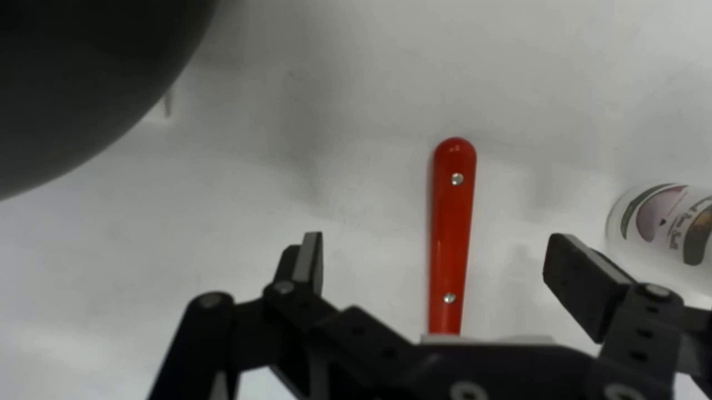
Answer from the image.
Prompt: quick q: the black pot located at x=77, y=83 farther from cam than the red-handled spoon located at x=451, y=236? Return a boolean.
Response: False

